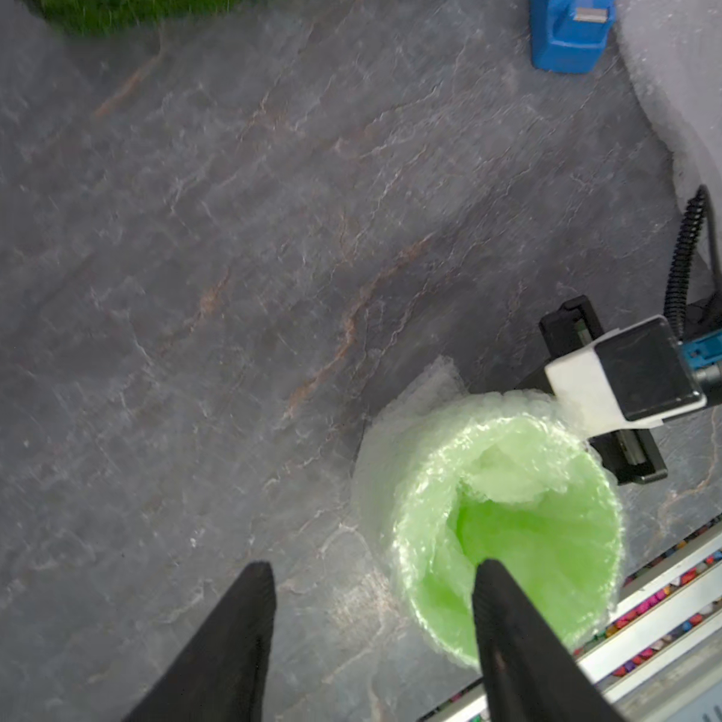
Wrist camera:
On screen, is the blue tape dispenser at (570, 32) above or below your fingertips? above
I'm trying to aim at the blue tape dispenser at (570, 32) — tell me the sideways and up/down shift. right by 15.7 cm and up by 15.6 cm
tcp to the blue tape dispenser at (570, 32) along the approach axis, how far 32.1 cm
